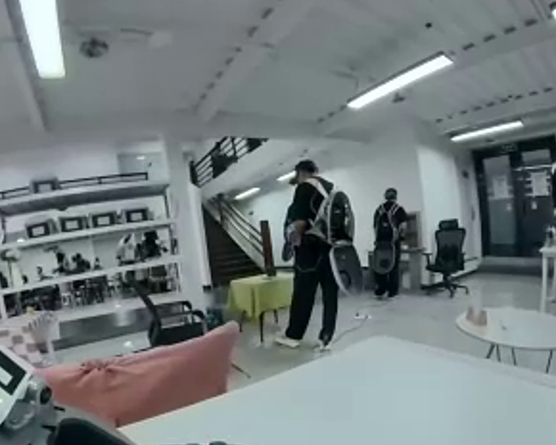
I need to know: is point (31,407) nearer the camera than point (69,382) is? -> yes
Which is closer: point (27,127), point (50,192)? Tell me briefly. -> Point (50,192) is nearer.
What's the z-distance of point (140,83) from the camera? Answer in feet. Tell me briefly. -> It's about 9.7 ft away.
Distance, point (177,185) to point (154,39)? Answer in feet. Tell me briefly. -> I'd say 6.4 ft.
